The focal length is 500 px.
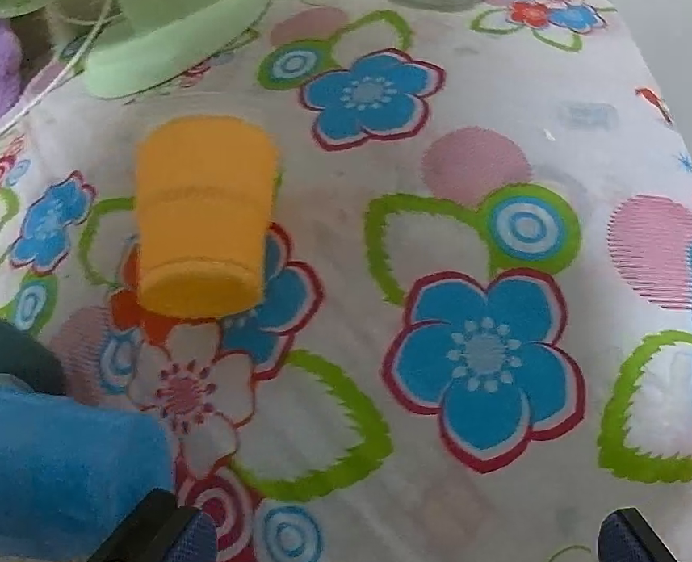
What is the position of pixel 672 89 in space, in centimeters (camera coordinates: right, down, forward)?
(38.7, -26.2, 49.0)

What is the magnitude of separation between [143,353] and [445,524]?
6.35 inches

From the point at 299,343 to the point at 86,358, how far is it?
4.79 inches

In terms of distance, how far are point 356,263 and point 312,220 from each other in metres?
0.036

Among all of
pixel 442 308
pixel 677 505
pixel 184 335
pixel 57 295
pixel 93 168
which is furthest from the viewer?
pixel 93 168

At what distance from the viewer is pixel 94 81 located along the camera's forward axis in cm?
37.1

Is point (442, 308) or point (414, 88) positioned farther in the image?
point (414, 88)

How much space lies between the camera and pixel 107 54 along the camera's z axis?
1.207 feet

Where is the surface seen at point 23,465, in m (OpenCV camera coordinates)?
(-0.106, 0.052, 0.128)

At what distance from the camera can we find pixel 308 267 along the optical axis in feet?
0.758

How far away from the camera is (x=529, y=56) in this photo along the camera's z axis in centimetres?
28.2

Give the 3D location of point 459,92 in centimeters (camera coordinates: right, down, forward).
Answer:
(6.3, -11.3, 27.2)

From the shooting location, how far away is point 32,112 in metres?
0.401

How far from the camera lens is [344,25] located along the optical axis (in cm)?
33.4

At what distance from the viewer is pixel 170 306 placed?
21.1 centimetres

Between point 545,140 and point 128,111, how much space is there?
0.291 m

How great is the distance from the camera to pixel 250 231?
0.202 m

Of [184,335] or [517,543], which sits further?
[184,335]

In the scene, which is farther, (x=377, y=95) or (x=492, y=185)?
(x=377, y=95)

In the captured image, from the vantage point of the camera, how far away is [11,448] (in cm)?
13.0

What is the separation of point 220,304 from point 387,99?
0.154 m

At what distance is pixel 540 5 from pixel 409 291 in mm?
265

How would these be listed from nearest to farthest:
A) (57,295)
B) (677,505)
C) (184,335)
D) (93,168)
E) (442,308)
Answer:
(677,505), (442,308), (184,335), (57,295), (93,168)
